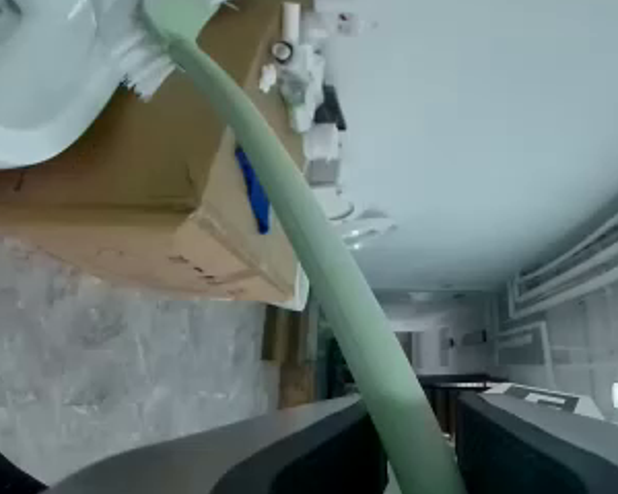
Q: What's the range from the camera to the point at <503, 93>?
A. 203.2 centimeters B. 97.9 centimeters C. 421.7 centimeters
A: B.
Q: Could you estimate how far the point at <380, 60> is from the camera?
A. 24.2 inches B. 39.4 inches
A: B.
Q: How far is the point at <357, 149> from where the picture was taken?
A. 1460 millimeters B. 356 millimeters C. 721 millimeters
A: A.
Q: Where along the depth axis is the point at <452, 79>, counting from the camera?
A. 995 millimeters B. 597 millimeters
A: A.
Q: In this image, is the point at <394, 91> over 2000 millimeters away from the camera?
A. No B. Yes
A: A.
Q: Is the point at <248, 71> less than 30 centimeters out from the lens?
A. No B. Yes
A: A.
